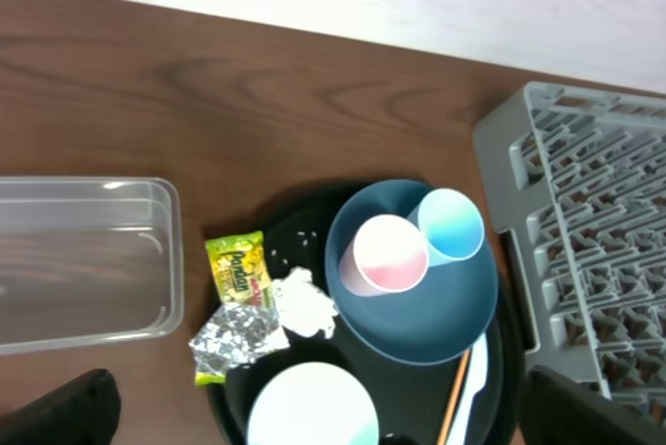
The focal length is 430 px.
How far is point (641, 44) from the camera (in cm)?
61.9
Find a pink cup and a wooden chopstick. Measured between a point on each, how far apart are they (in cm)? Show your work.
Pink cup: at (385, 256), depth ≈ 42.9 cm
Wooden chopstick: at (464, 358), depth ≈ 48.5 cm
Difference across the image ≈ 15.4 cm
Depth difference = 48.5 - 42.9 = 5.6 cm
Distance = √(difference across the image² + depth difference²) = √(15.4² + 5.6²) = 16.4 cm
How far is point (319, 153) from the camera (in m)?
0.524
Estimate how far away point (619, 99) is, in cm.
55.6
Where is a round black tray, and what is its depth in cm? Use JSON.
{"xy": [409, 403], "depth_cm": 45.7}
